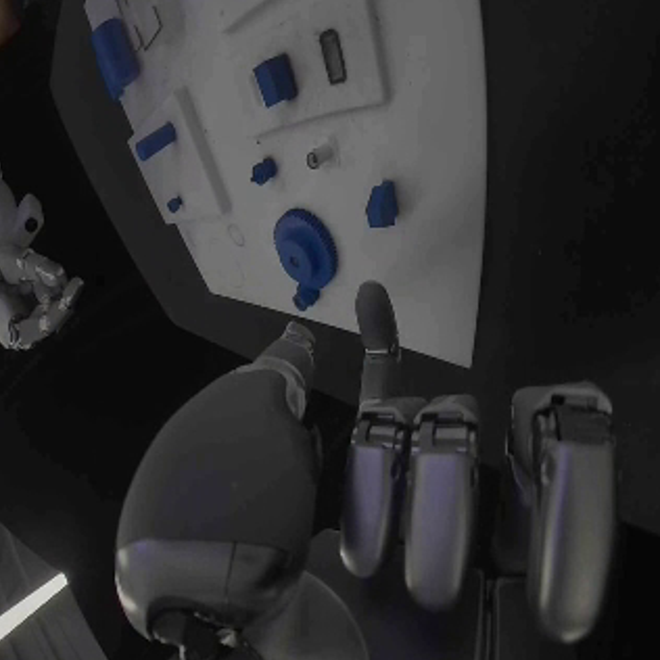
camera to the surface at (303,63) distance pls
=> That's 0.143 metres.
how far away is the surface at (207,97) from the camera in this shot
=> I'd estimate 0.203 metres.
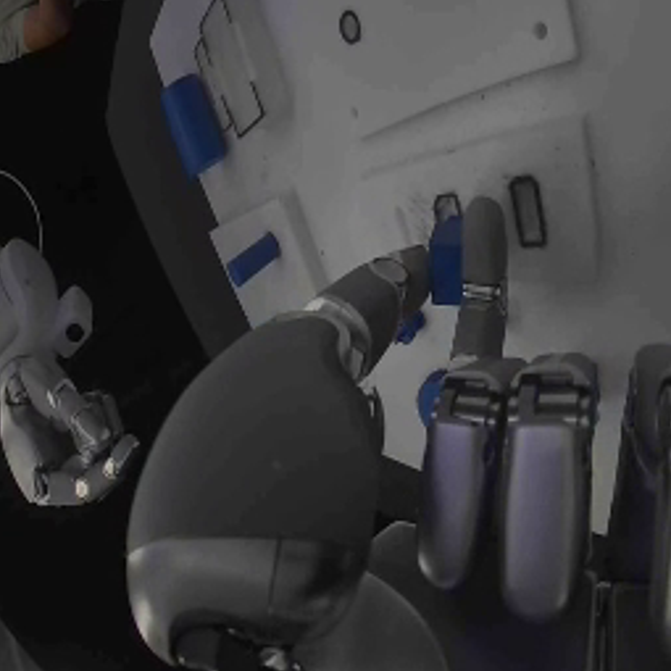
camera to the surface at (422,1) distance pls
=> That's 0.108 metres.
how far away is the surface at (603,96) from the camera in this shot
=> I'd estimate 0.085 metres.
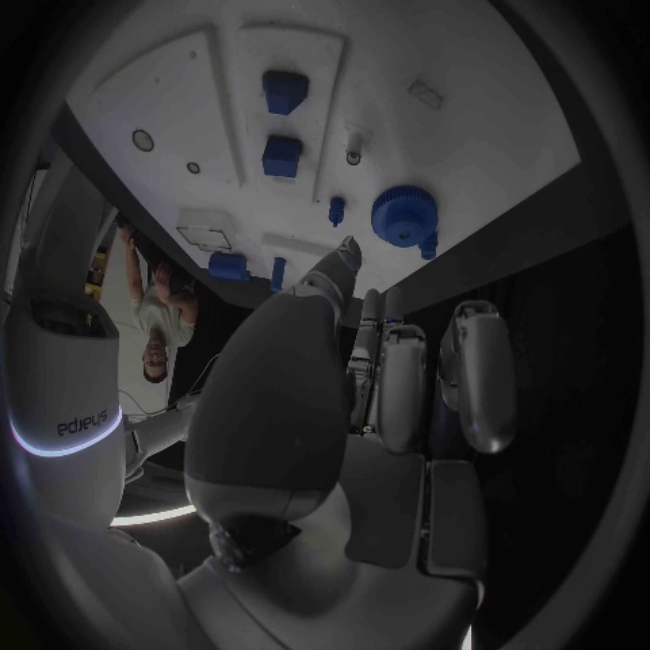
camera to the surface at (324,188) distance pls
=> That's 0.144 metres.
how far away is the surface at (362,283) from the camera in this shot
=> I'd estimate 0.326 metres.
